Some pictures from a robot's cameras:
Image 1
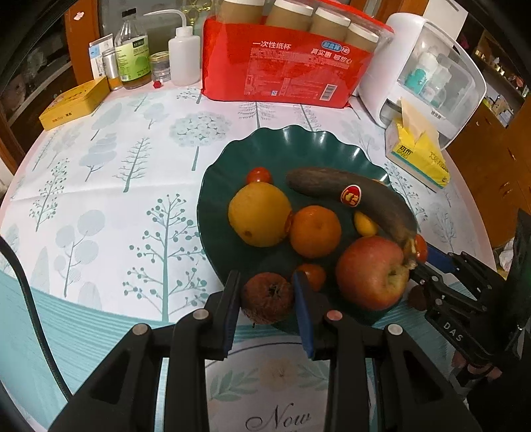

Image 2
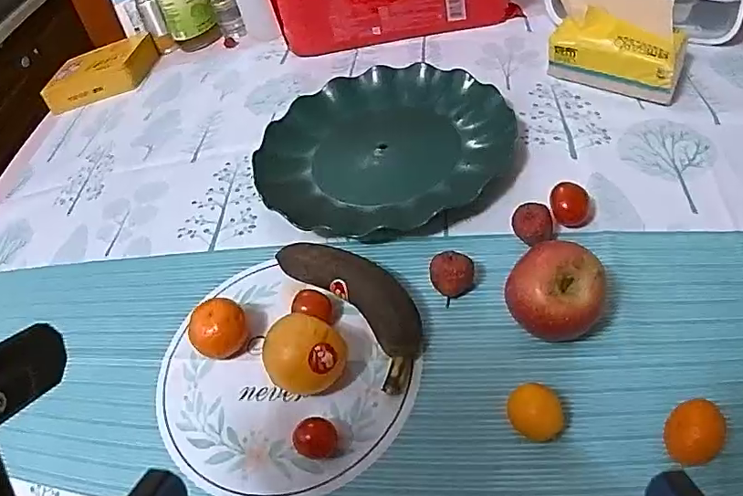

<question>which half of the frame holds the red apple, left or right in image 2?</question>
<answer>Right.</answer>
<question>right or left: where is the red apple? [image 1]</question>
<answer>Right.</answer>
